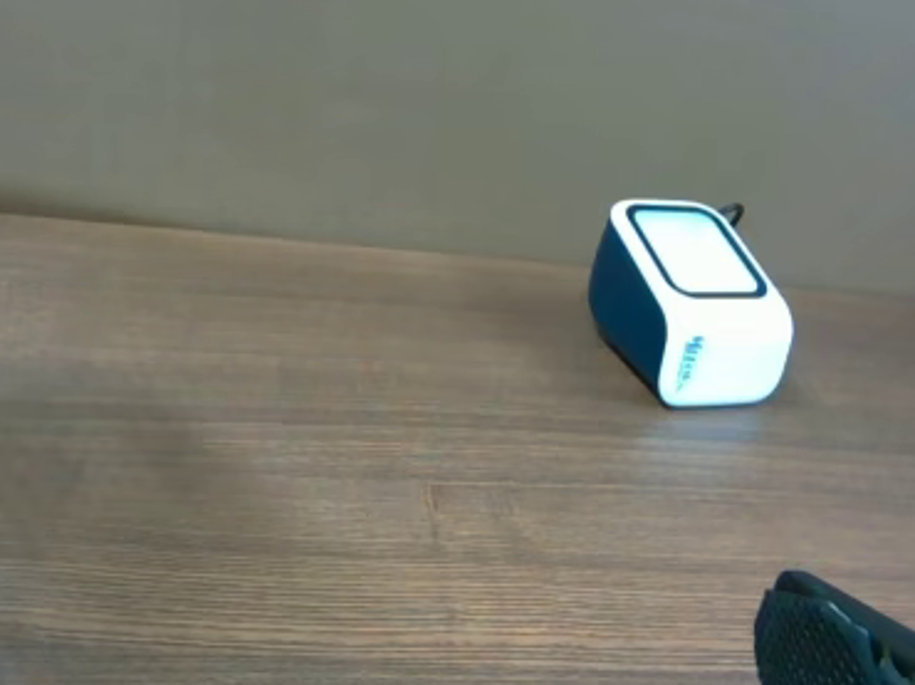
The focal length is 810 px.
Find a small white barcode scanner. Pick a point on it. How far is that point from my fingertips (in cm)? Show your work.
Where the fingertips would meet: at (355, 617), depth: about 9.5 cm
Small white barcode scanner: at (688, 305), depth: about 45.7 cm
Forward = object depth - fingertip depth = 45.7 - 9.5 = 36.2 cm
Right of the fingertips: about 18.6 cm
Down from the fingertips: about -4.9 cm
Straight-line distance = sqrt(forward^2 + right^2 + down^2) = sqrt(36.2^2 + 18.6^2 + (-4.9)^2) = 41.0 cm
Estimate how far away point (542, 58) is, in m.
0.565
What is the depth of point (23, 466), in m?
0.361
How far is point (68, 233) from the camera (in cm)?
57.7
